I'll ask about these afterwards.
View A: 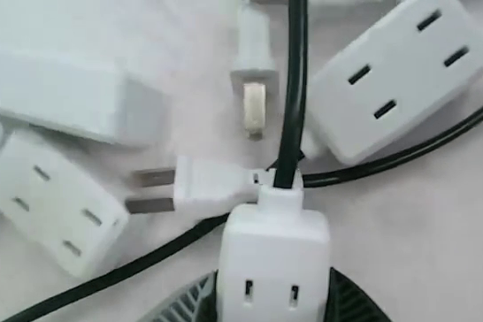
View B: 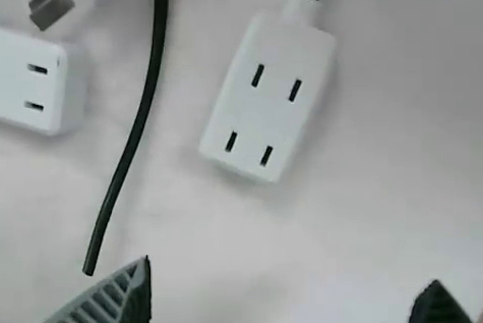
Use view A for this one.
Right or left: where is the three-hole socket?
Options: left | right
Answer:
right
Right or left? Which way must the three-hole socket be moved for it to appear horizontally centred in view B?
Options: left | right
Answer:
right
